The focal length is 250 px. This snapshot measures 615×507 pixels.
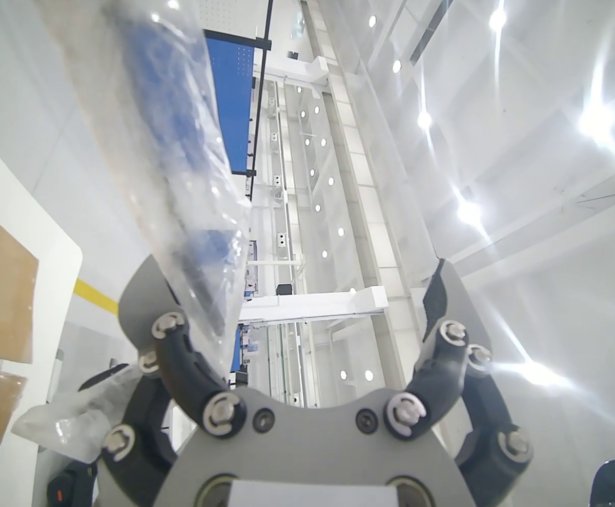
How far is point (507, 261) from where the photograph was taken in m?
5.904

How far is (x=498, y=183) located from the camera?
6.062 m

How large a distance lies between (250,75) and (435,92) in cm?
817.6

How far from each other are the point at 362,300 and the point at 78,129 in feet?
24.619

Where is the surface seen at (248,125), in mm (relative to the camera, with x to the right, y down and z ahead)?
(-597, -1301, 2449)

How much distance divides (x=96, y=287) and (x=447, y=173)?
8.656 m

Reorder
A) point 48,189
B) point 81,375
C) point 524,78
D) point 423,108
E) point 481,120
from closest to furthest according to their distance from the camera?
point 48,189 < point 81,375 < point 524,78 < point 481,120 < point 423,108

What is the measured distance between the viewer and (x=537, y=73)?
489.4 centimetres

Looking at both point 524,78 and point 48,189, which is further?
point 524,78

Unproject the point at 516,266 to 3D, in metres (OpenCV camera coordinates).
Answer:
(5.185, 0.322, 5.704)

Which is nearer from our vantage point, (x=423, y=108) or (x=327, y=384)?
(x=423, y=108)

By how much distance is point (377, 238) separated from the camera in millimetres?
8819

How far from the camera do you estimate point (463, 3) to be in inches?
241.43

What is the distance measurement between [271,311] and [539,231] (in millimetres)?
7196

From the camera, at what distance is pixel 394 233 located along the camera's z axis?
9.110 meters

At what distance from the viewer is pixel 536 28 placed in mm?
4690

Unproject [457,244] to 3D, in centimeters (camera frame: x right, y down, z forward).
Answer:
(457.6, -28.4, 721.5)

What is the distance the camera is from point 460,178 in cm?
702.6

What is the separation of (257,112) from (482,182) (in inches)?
267.79

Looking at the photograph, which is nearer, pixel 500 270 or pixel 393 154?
pixel 500 270

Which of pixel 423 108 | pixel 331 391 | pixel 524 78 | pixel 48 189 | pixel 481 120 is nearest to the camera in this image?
pixel 48 189

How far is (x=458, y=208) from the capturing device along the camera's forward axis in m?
7.152

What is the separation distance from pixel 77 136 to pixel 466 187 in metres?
8.276
